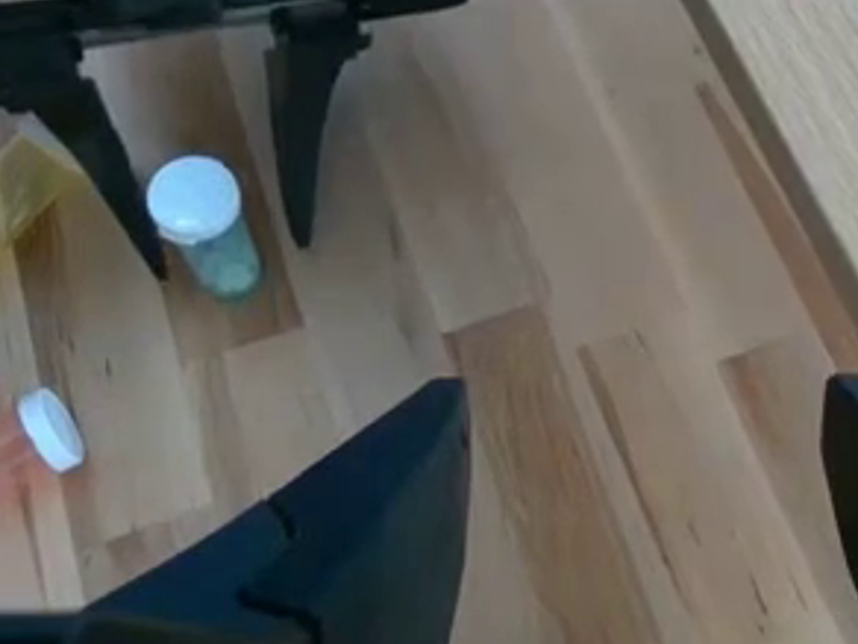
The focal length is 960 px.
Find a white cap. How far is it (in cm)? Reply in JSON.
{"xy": [45, 421], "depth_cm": 29.0}
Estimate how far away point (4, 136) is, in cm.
35.0
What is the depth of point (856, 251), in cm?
21.0
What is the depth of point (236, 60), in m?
0.375
